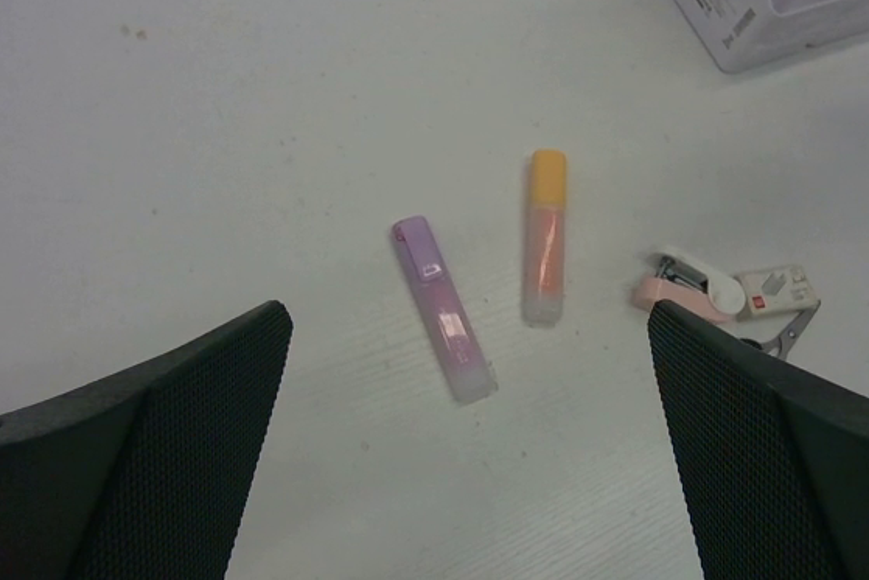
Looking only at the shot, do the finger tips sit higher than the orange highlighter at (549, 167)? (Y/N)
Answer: N.
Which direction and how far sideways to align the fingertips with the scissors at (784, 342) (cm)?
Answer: 20.6 centimeters right.
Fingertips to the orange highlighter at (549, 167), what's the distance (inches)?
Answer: 10.8 inches.
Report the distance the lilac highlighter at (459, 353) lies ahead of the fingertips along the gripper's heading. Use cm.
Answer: 11.0 centimeters.
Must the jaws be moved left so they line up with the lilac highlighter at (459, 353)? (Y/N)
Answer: Y.
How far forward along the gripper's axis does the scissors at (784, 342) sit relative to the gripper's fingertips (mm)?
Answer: 140 millimeters.
